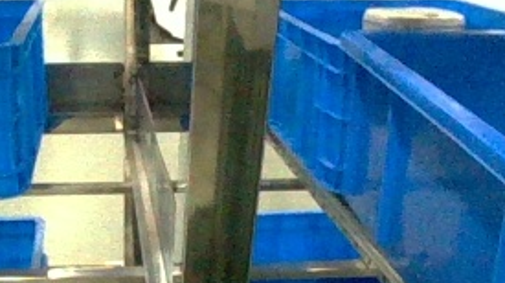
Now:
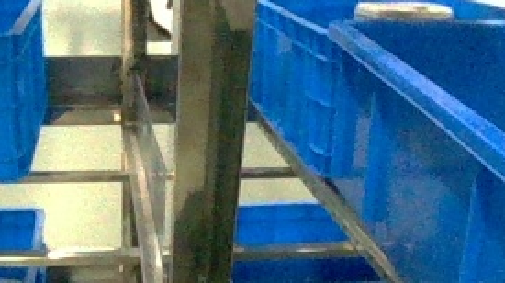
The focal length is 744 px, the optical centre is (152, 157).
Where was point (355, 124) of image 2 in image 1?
[367, 136]
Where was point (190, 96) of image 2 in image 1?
[203, 114]
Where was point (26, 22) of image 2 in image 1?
[26, 31]
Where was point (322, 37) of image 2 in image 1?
[333, 48]
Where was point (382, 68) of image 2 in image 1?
[396, 81]
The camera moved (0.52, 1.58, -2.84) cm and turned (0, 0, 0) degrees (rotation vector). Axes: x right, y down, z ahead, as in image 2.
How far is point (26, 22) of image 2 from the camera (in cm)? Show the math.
Match in image 1: (26, 31)
Lens distortion: small
With the camera's turn undone = (26, 31) rotated by (0, 0, 0) degrees = (26, 31)
Shift in y = 31 - 22 = 9 px, too small to triangulate
Depth ~ 84.0 cm
